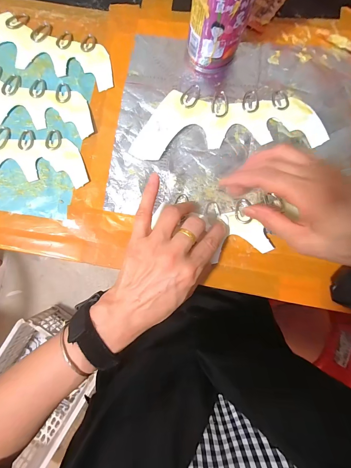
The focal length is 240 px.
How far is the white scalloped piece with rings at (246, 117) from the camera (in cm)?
29.6
